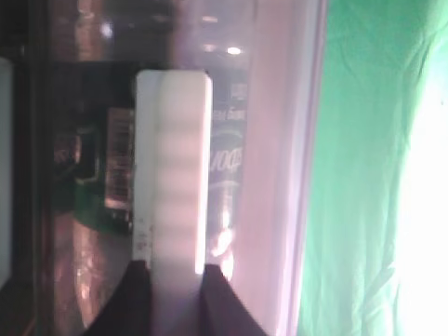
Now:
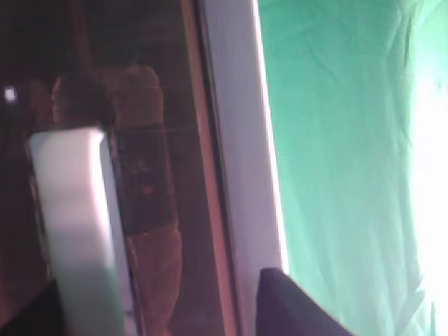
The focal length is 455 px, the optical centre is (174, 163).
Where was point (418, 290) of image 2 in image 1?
[390, 267]
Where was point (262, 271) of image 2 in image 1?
on the gripper
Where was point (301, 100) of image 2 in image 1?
[326, 94]
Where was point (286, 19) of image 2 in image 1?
[328, 24]
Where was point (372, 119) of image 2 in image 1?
[381, 120]
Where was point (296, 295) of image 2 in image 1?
on the gripper
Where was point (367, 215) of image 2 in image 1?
[361, 198]
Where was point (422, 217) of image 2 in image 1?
[405, 208]
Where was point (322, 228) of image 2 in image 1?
[322, 202]
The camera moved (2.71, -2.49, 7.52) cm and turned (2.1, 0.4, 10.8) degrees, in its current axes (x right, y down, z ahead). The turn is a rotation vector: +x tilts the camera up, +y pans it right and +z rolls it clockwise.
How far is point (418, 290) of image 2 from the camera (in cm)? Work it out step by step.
Same point in image 1: (390, 267)
Lens distortion: small
With the camera's turn undone = (390, 267) rotated by (-2.1, -0.4, -10.8) degrees = (405, 242)
Shift in y = 242 - 290 = -48 px
Pixels from centre = 242 - 163 = 79 px
Depth = (focal length * move down - pixels from centre * move ahead) / shift = (455 * (-2.49) - 79 * 7.52) / (-48) = (-1132.95 - 594.08) / (-48) = -1727.03 / (-48) = 36.0 cm
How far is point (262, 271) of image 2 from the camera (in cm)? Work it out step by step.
Same point in image 1: it moves with the camera, so can't triangulate
Estimated depth ≈ 11.4 cm
